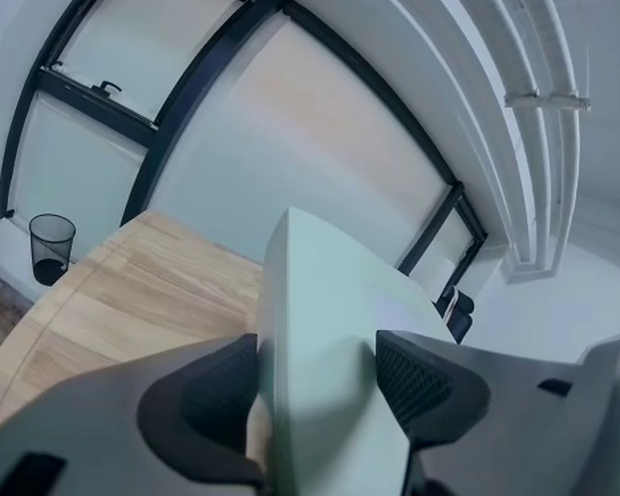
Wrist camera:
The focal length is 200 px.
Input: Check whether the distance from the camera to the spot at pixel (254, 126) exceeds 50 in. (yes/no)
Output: no
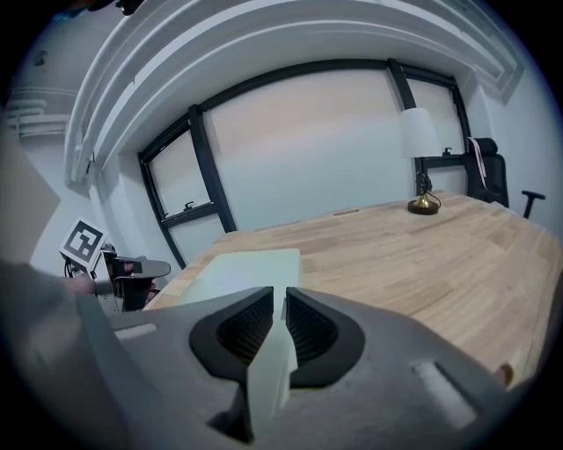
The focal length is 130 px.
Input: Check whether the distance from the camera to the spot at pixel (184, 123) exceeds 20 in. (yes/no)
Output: yes
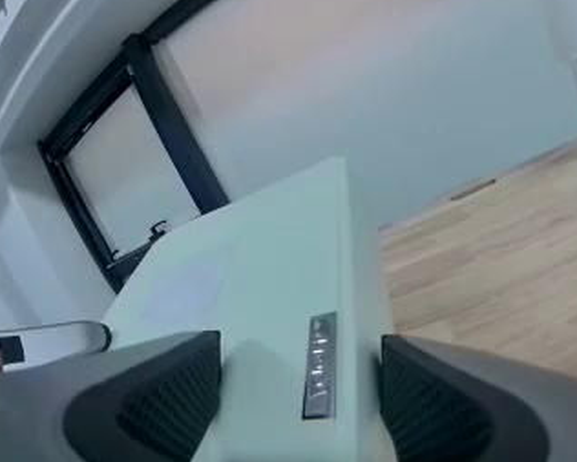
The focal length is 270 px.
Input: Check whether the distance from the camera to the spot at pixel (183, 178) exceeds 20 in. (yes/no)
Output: yes
